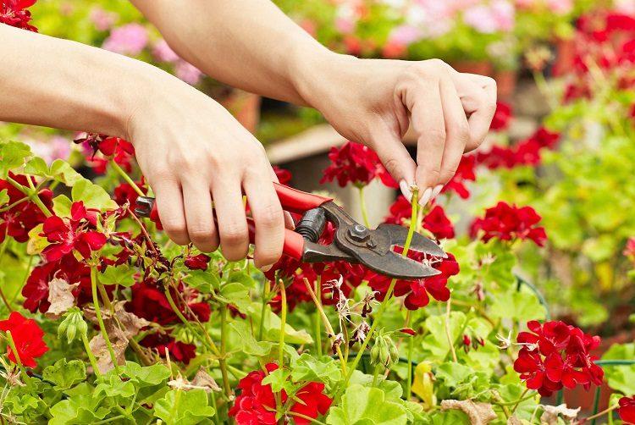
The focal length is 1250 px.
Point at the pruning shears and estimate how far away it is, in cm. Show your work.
Position in the image: (343, 239)
Endpoints: (137, 198), (444, 256)
Span in the image = √((444 − 137)² + (256 − 198)²) = 312 px
Physical span ≈ 20.0 cm
Depth = focal length × physical span ÷ span in the image = 1250 × 20.0 ÷ 312 = 80.1 cm
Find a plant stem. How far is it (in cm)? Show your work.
Position in the image: (388, 291)
Endpoints: (340, 389), (416, 190)
Span in the image = √((416 − 340)² + (389 − 190)²) = 213 px
Physical span ≈ 13.5 cm
Depth = focal length × physical span ÷ span in the image = 1250 × 13.5 ÷ 213 = 79.2 cm
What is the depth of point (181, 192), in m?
0.729
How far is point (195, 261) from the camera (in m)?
0.823
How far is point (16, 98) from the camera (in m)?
0.757
